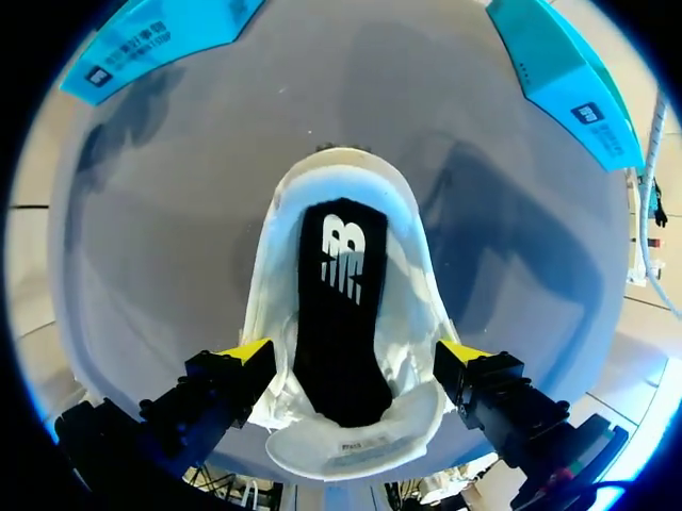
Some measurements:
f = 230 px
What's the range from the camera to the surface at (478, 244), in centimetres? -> The surface at (478, 244) lies at roughly 20.3cm from the camera.
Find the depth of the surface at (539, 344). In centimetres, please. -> The surface at (539, 344) appears at a camera distance of 23.7cm.
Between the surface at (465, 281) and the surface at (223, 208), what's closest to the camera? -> Depth-wise, of the surface at (465, 281) and the surface at (223, 208), the nearer is the surface at (223, 208).
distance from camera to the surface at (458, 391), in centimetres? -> The range from the camera to the surface at (458, 391) is 7.3cm.
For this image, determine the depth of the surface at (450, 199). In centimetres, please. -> The distance between the camera and the surface at (450, 199) comes out to 19.4cm.
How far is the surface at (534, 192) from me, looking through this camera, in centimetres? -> The surface at (534, 192) appears at a camera distance of 20.7cm.
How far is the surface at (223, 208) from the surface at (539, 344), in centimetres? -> From the surface at (223, 208) to the surface at (539, 344) it is 43.8cm.
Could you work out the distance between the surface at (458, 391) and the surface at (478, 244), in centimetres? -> The 3D distance between the surface at (458, 391) and the surface at (478, 244) comes to 17.0cm.
